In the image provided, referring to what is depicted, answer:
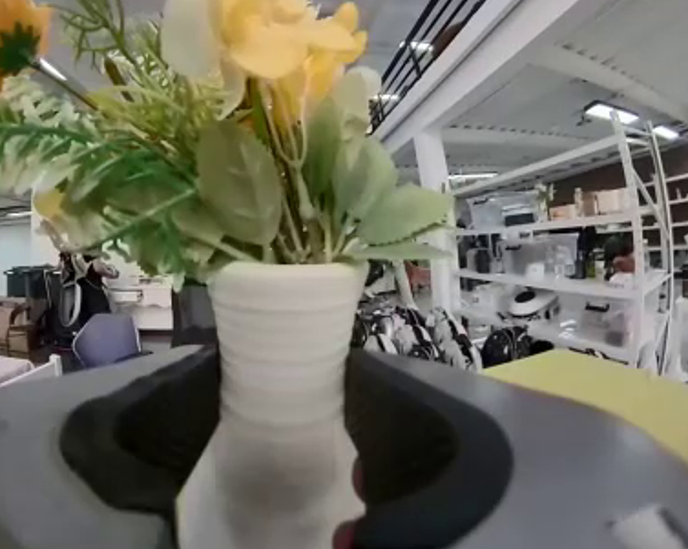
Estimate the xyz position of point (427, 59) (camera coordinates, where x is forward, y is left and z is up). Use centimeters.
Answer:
(297.9, -124.6, 270.7)

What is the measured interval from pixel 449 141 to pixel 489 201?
71.80 inches

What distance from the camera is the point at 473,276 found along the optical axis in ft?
9.193

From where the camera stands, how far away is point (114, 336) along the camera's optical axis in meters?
1.306

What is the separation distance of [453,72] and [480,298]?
7.835 ft

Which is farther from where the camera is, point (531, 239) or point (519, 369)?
point (531, 239)

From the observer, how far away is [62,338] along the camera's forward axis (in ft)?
7.749

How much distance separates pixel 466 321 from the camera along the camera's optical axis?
3447 mm

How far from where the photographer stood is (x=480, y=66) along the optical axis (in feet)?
6.223

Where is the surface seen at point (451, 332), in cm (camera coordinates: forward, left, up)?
(240.2, -91.1, -50.4)

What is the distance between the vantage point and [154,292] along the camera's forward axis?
3116mm

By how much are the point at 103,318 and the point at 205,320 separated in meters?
0.689

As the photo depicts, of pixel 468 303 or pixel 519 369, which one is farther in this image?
pixel 468 303

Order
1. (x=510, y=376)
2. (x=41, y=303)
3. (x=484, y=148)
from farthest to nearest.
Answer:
1. (x=484, y=148)
2. (x=41, y=303)
3. (x=510, y=376)

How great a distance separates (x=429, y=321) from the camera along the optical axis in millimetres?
2766

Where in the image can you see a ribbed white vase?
[269,431]

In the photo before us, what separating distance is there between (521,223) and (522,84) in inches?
70.51

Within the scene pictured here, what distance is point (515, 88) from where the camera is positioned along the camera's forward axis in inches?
103.47
